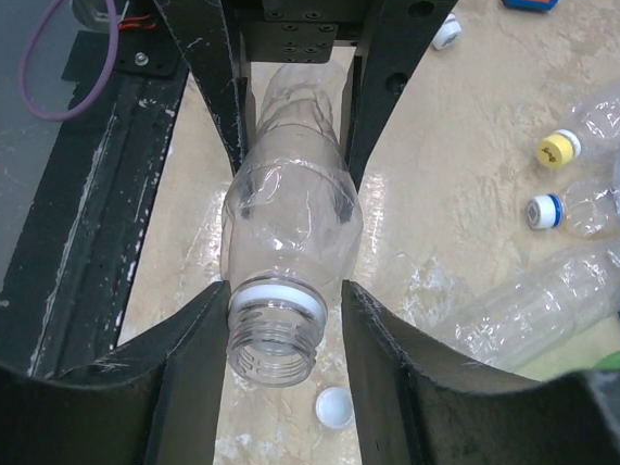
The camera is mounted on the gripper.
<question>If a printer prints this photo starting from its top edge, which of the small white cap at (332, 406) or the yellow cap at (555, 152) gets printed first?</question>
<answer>the yellow cap</answer>
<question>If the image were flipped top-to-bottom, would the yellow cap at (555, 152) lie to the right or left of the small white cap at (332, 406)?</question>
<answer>right</answer>
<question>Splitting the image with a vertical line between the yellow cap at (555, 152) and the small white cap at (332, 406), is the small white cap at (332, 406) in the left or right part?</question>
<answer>left</answer>
